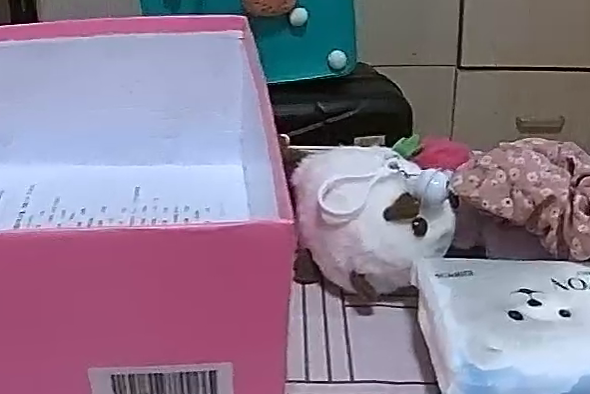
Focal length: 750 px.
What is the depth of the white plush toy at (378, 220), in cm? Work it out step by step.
True span ≈ 7.7 cm
Edge pixels: (366, 147), (390, 294)
Apparent span = √((390 − 366)² + (294 − 147)²) = 149 px
Distance = focal length × true span / apparent span = 750 × 7.7 / 149 = 38.8 cm
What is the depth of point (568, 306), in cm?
31.8
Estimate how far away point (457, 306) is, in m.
0.32
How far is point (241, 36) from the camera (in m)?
0.45
